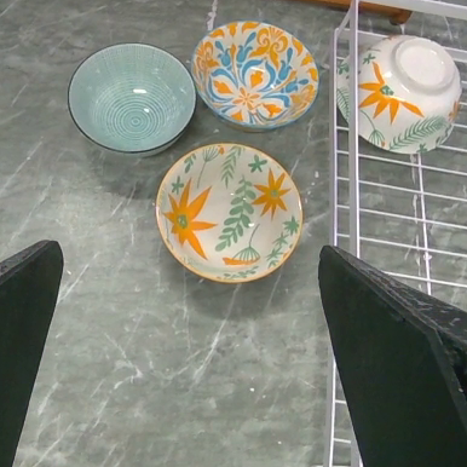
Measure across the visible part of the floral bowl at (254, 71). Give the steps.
Actual size ≈ 11.7 cm
Edges: (194, 76), (317, 76)
Apparent size = 317 - 194 = 123 px
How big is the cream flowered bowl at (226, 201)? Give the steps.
Actual size ≈ 12.0 cm
Edges: (156, 213), (301, 213)
Apparent size = 301 - 156 = 145 px
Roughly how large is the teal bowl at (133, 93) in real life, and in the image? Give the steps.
Actual size ≈ 11.1 cm
Edges: (71, 83), (193, 113)
Apparent size = √((193 - 71)² + (113 - 83)²) = 126 px
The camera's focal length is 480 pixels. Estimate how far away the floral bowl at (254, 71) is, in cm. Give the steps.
Distance = focal length · actual size / apparent size = 480 · 11.7 / 123 = 45.7 cm
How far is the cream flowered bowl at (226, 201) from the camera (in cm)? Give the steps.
Distance = focal length · actual size / apparent size = 480 · 12.0 / 145 = 39.7 cm
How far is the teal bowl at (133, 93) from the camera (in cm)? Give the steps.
Distance = focal length · actual size / apparent size = 480 · 11.1 / 126 = 42.3 cm
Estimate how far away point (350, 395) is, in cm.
11.8
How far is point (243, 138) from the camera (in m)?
0.47
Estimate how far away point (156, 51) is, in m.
0.44
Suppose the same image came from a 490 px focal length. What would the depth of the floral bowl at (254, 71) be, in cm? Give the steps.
Distance = focal length · actual size / apparent size = 490 · 11.7 / 123 = 46.6 cm
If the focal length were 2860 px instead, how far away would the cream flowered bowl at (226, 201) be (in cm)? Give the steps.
Distance = focal length · actual size / apparent size = 2860 · 12.0 / 145 = 236.7 cm
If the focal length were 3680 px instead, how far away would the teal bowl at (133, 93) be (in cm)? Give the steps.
Distance = focal length · actual size / apparent size = 3680 · 11.1 / 126 = 324.2 cm
